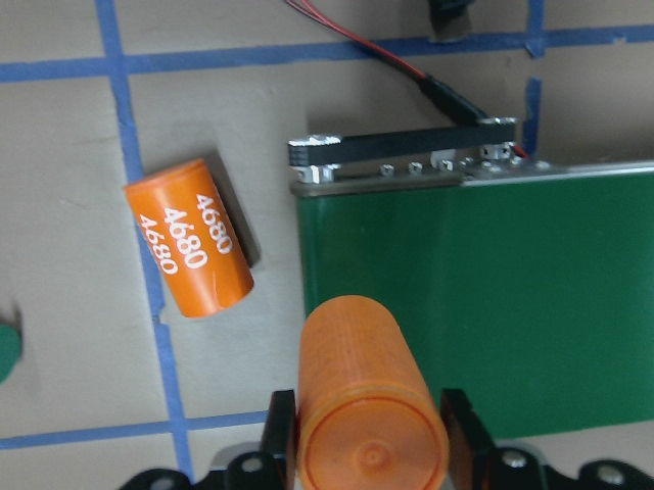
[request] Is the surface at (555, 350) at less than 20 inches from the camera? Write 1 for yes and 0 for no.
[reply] 1
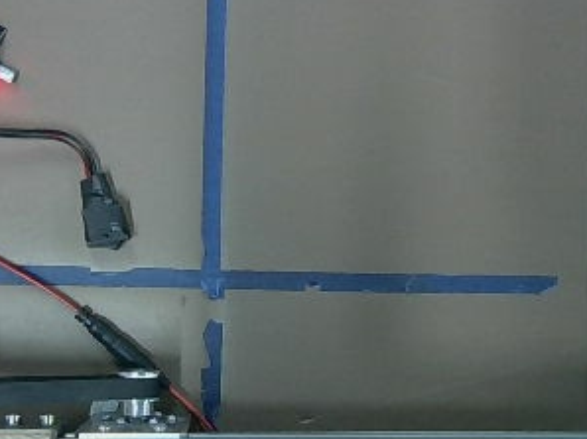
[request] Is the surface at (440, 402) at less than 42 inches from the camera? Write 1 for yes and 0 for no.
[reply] 1
